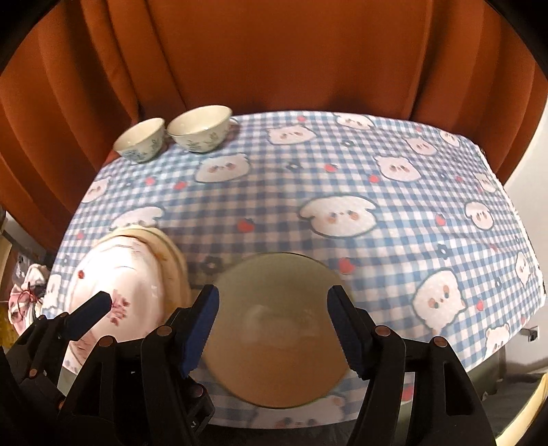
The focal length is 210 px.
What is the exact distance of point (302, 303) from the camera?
17.3 centimetres

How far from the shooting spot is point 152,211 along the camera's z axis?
31.0 centimetres

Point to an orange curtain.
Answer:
(274,52)

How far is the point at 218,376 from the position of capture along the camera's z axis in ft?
0.42

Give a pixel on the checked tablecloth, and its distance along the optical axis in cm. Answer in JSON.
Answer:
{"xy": [343, 178], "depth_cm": 33.1}

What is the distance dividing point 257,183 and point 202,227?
11.2 centimetres

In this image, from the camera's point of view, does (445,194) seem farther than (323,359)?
Yes

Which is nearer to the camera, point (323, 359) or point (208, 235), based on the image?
point (323, 359)

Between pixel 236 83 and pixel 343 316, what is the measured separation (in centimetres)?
50.8

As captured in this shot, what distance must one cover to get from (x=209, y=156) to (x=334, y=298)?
1.214 ft

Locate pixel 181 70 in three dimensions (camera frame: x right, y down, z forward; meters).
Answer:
(-0.206, -0.372, 0.334)

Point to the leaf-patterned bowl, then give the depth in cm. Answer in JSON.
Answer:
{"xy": [200, 131], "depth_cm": 30.9}

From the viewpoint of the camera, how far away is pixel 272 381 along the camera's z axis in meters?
0.13

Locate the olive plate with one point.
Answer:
(277,329)

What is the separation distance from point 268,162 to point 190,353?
0.34 m

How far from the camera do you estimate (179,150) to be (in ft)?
1.33

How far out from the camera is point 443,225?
0.892ft

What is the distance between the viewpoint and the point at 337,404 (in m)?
0.16

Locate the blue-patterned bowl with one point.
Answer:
(140, 140)

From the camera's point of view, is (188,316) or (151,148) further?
(151,148)

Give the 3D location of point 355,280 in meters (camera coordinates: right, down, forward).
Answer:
(0.099, 0.053, 0.237)

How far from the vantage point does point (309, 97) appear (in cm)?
43.6
